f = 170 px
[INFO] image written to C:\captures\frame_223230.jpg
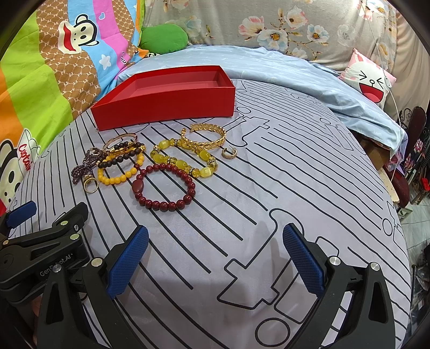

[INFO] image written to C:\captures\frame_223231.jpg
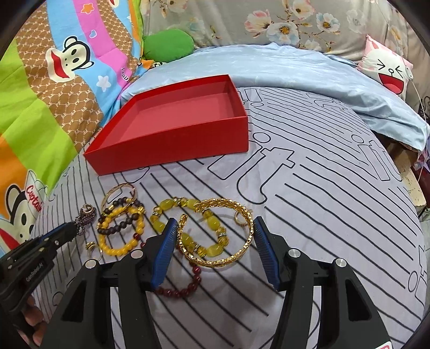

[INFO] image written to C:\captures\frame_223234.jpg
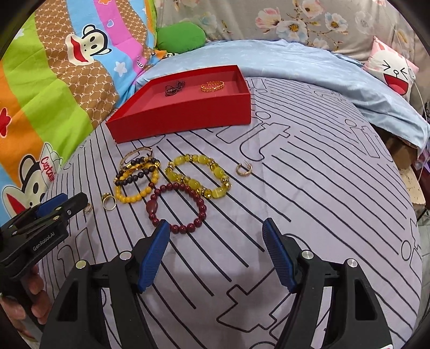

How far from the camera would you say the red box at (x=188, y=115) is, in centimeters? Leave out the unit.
22.4
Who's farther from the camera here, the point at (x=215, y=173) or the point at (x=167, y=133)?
point at (x=167, y=133)
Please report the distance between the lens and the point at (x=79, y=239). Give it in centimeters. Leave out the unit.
15.1
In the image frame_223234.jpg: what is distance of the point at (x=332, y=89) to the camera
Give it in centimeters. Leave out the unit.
33.4
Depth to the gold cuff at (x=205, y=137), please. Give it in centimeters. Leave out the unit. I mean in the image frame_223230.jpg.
21.7
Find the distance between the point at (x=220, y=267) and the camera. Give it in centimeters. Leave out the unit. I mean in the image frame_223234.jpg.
12.3
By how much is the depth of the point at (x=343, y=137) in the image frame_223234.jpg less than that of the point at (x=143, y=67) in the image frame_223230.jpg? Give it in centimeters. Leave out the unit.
28.3
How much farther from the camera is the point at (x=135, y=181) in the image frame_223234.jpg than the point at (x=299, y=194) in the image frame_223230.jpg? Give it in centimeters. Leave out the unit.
4.3
